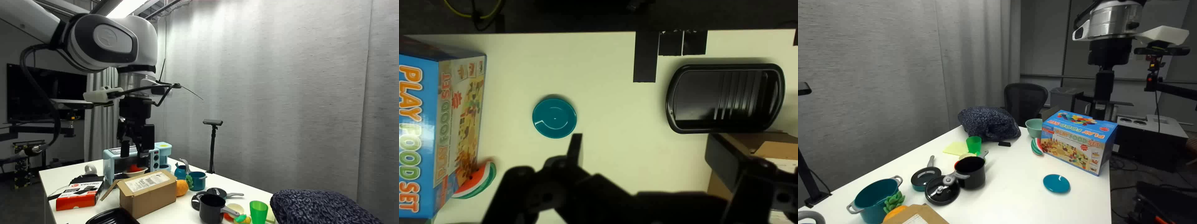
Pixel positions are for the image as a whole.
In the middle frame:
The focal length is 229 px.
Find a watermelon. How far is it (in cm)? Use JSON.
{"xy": [478, 178], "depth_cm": 52.3}
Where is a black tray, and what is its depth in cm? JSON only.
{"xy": [726, 98], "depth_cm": 51.5}
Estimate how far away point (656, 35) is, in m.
0.478
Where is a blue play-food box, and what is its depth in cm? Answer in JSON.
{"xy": [439, 118], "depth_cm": 36.1}
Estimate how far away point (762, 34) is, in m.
0.477
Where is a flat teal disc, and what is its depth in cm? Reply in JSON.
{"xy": [555, 116], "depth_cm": 51.9}
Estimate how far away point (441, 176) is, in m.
0.404
